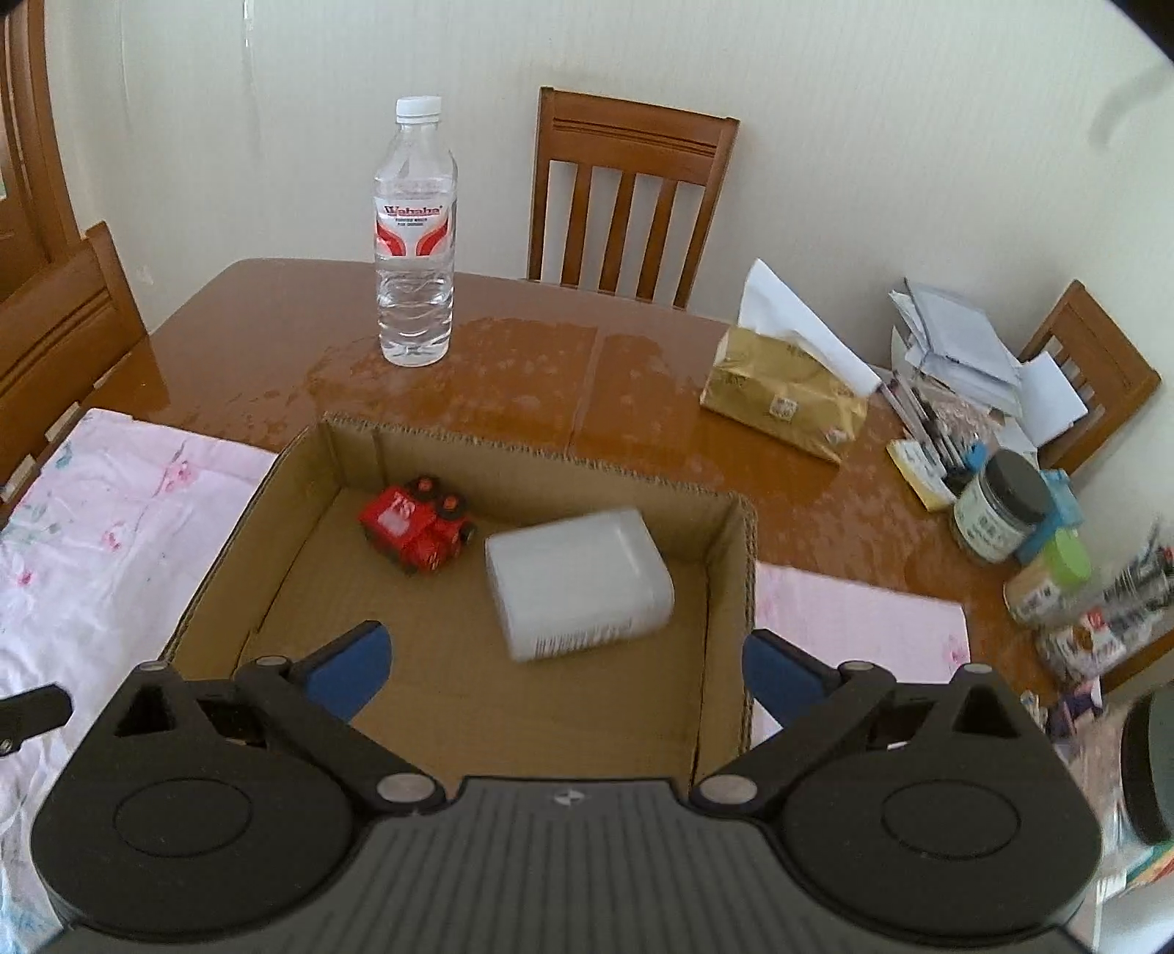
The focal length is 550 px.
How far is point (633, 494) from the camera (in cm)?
28.9
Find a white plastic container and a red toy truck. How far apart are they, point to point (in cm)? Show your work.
White plastic container: at (579, 583), depth ≈ 25.8 cm
Red toy truck: at (417, 531), depth ≈ 28.1 cm
Offset in the image plane ≈ 8.8 cm
Depth offset = 28.1 − 25.8 = 2.3 cm
Distance = √(offset in the image plane² + depth offset²) = √(8.8² + 2.3²) = 9.1 cm
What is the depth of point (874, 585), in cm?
34.1
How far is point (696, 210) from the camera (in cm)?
96.1
